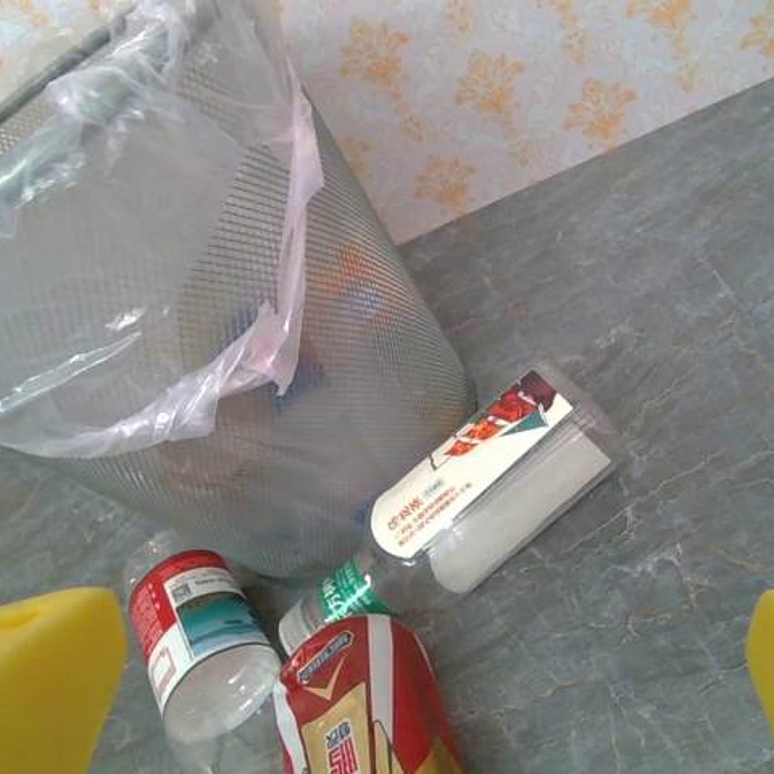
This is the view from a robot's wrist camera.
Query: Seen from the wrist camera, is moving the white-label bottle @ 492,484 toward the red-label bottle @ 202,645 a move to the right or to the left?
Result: left
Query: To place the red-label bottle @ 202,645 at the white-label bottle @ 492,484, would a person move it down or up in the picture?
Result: up
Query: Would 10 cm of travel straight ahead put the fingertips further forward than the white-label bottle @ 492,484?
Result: no
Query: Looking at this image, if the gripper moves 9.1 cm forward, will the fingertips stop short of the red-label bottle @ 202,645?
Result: yes
